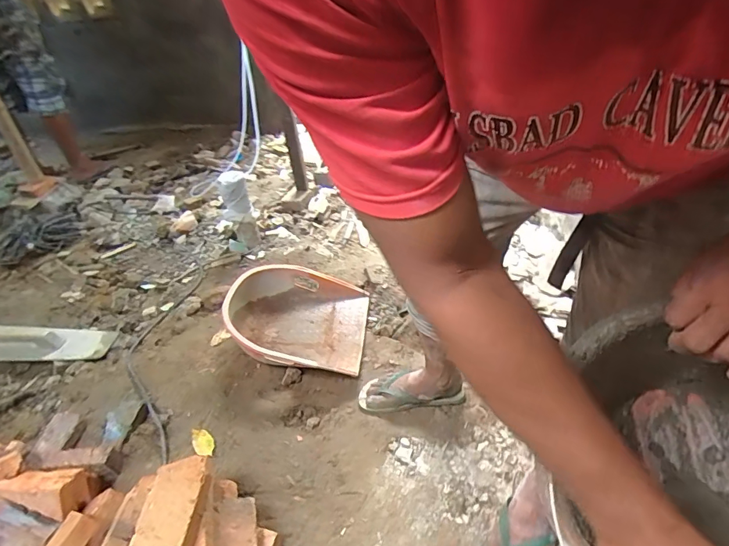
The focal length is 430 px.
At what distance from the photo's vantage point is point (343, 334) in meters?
1.34

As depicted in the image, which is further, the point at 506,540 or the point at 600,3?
the point at 506,540

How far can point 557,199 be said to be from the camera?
0.37 m

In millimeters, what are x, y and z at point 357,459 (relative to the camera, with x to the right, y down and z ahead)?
(-17, 437, 1011)

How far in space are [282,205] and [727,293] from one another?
6.221 ft

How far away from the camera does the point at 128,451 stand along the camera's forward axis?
109.2cm

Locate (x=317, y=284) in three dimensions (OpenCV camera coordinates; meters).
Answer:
(-0.173, 0.043, 1.574)

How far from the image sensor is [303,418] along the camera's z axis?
1.12 metres

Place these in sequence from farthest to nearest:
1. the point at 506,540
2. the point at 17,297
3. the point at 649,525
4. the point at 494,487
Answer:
the point at 17,297 > the point at 494,487 > the point at 506,540 > the point at 649,525

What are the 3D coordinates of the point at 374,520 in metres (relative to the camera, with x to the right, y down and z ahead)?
(0.021, 0.510, 0.888)

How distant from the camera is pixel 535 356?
13.21 inches

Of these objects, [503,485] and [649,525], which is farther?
[503,485]

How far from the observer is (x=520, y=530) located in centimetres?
84.6

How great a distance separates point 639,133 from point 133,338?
1.56 meters

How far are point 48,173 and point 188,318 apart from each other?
139.5cm

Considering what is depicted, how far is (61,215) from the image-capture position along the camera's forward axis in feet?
6.83

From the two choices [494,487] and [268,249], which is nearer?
[494,487]

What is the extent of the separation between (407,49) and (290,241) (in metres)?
1.64

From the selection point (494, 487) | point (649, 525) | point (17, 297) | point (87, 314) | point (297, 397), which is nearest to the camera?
point (649, 525)

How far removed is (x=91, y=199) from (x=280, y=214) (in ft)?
3.36

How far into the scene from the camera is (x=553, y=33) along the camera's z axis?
0.21 meters

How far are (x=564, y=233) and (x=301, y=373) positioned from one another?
1126 millimetres

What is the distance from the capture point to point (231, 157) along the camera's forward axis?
9.034 feet
